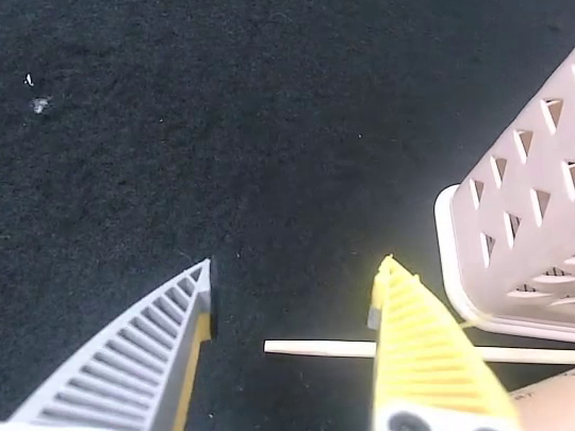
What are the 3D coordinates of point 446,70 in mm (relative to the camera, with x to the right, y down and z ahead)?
(95, -87, 294)

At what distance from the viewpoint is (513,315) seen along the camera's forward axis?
0.201m

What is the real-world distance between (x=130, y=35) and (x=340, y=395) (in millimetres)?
211

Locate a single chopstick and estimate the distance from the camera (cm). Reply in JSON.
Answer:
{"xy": [322, 349], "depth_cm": 19.0}

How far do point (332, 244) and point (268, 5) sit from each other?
0.166 metres

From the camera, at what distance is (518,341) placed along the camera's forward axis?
20.8 centimetres

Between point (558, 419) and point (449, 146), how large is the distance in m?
0.136

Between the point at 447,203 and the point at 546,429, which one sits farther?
the point at 447,203

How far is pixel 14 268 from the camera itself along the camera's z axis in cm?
18.4

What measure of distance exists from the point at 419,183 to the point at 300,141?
0.062 m

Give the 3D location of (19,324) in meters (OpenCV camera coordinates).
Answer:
(-0.097, 0.040, 0.174)

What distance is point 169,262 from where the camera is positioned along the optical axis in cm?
19.7

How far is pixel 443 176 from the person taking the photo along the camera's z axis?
0.819 ft

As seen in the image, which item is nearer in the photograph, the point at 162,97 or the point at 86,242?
the point at 86,242

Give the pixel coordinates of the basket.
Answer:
[545,222]

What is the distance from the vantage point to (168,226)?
206 millimetres

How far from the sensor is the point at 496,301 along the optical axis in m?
0.195

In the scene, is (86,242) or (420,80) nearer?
(86,242)

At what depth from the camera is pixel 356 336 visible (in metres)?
0.196
